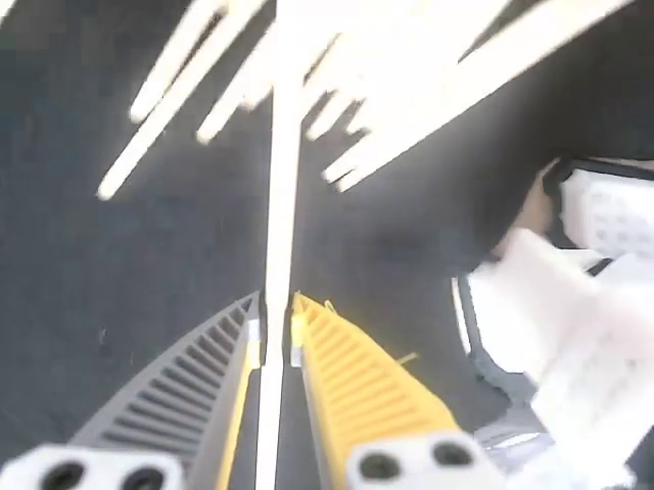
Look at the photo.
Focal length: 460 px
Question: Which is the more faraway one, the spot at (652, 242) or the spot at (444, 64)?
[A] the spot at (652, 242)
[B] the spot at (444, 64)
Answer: A

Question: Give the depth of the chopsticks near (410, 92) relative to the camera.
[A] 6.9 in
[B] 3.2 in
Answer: A

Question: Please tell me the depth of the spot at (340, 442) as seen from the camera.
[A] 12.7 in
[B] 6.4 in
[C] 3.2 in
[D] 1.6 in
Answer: C

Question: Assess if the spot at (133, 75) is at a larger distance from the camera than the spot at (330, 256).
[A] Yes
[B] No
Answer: B

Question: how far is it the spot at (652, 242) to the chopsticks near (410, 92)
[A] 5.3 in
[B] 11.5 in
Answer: A

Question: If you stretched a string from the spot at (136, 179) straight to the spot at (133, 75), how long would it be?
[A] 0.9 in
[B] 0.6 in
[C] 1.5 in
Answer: C

